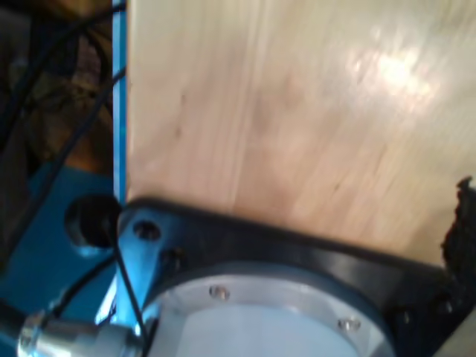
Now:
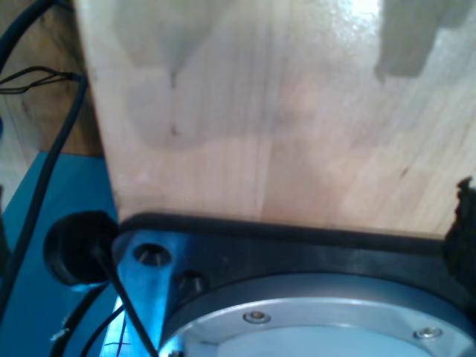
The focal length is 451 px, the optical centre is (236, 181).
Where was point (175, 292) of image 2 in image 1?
[160, 266]
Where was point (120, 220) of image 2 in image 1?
[127, 199]
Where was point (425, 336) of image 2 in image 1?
[347, 325]
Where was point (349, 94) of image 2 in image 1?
[300, 123]
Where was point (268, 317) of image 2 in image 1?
[228, 293]
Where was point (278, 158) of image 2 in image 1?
[249, 164]
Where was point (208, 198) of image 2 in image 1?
[195, 190]
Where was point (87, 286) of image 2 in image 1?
[92, 250]
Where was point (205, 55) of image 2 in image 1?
[206, 83]
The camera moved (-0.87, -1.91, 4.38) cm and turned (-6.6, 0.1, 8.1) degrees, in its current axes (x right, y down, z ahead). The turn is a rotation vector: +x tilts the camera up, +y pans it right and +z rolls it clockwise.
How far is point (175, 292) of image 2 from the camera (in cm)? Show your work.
In image 1: (160, 266)
Lens distortion: small
With the camera's turn undone = (160, 266) rotated by (6.6, -0.1, -8.1) degrees = (169, 223)
Parallax in y = 223 - 292 = -69 px
Pixels from centre = 223 - 181 = 42 px
Depth = (focal length * move down - pixels from centre * move ahead) / parallax = (451 * (-1.91) - 42 * 4.38) / (-69) = (-861.41 - 183.96) / (-69) = -1045.37 / (-69) = 15.2 cm
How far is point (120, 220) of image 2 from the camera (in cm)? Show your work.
In image 1: (127, 199)
Lens distortion: small
With the camera's turn undone = (127, 199) rotated by (6.6, -0.1, -8.1) degrees = (126, 162)
Parallax in y = 162 - 220 = -58 px
Pixels from centre = 162 - 181 = -19 px
Depth = (focal length * move down - pixels from centre * move ahead) / parallax = (451 * (-1.91) - (-19) * 4.38) / (-58) = (-861.41 - (-83.22)) / (-58) = -778.19 / (-58) = 13.4 cm
